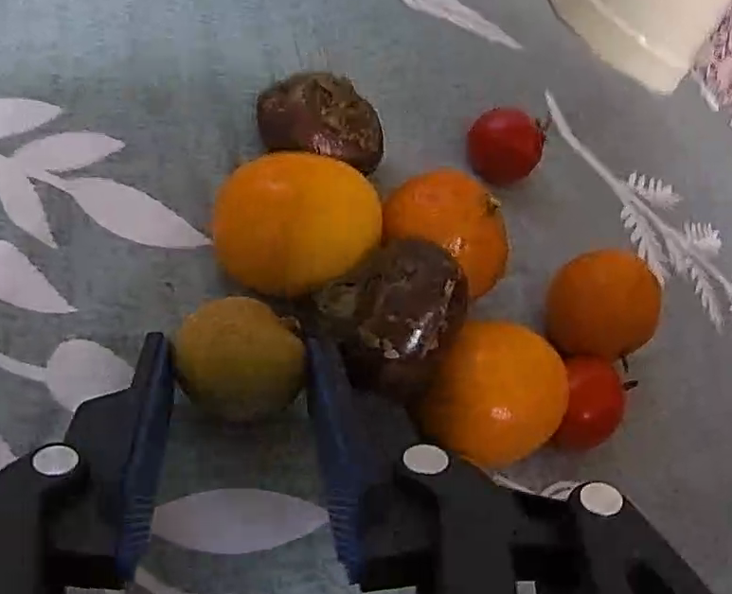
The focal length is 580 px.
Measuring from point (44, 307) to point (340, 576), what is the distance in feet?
0.307

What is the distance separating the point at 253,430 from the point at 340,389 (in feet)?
0.122

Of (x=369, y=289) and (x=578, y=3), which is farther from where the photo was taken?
(x=578, y=3)

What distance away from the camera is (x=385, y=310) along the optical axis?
0.125 m

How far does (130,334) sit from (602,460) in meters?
0.142

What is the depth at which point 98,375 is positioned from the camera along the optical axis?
0.122 metres

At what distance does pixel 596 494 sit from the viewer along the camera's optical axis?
3.18 inches

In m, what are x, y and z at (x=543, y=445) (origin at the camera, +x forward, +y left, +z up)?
(0.162, -0.053, -0.044)

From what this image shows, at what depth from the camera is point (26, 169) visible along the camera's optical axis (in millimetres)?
140

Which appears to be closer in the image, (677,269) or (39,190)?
(39,190)

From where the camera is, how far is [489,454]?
0.134 m

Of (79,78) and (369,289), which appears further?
(79,78)

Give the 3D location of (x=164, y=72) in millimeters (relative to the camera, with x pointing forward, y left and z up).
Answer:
(182, 68, 78)

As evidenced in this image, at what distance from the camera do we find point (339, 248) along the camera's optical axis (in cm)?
13.7

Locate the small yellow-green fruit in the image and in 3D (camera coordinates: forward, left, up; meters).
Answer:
(240, 358), at (0.113, 0.025, -0.013)

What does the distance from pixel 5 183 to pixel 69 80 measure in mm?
49

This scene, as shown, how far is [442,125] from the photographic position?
0.743 feet

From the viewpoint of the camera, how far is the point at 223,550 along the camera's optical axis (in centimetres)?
11.4
